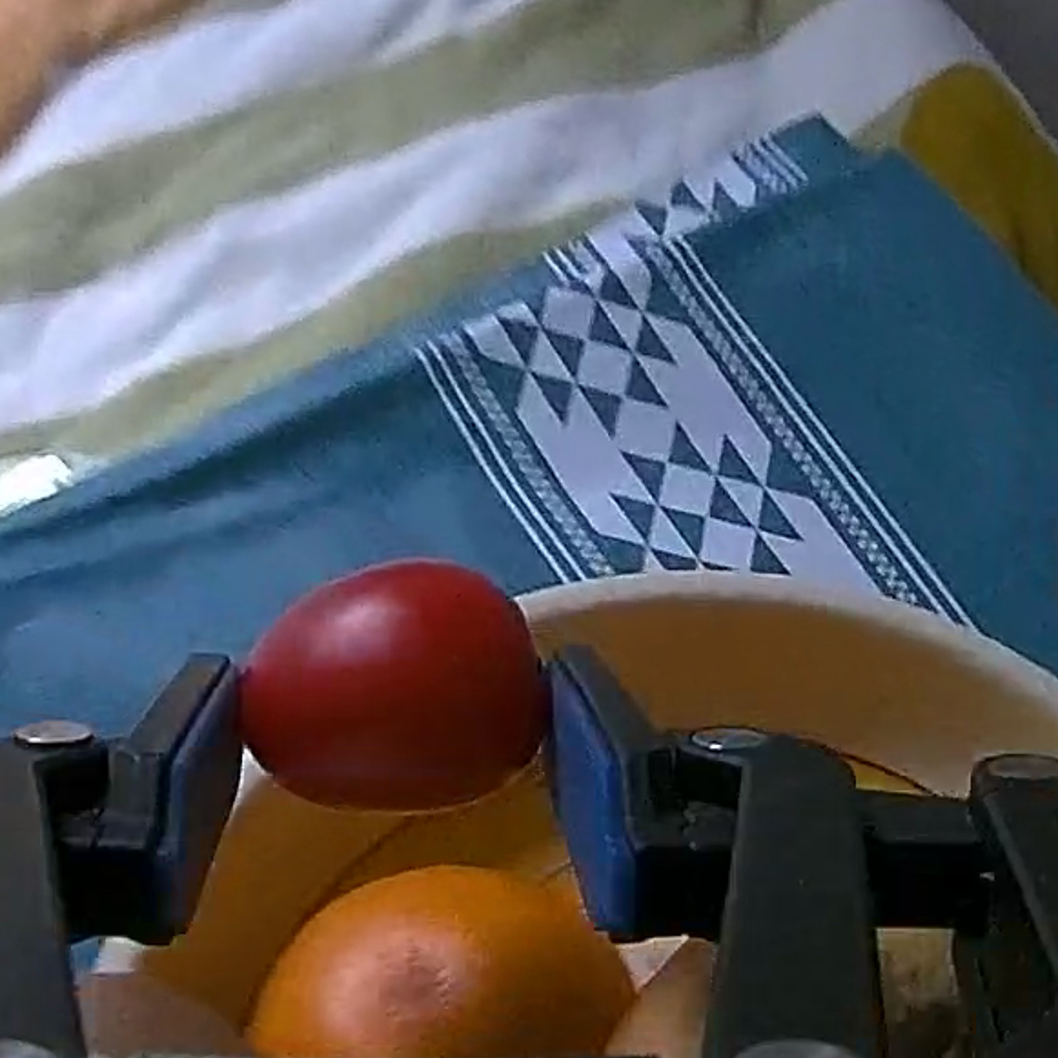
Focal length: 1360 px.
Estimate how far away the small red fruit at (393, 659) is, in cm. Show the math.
True size: about 2.5 cm
Endpoints: (393, 563), (393, 811)
Size in the image = 811 - 563 = 248 px
Distance from the camera = focal length * true size / size in the image = 1360 * 2.5 / 248 = 13.7 cm
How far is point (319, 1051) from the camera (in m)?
0.170
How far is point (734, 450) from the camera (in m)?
0.286
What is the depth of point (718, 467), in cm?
28.5
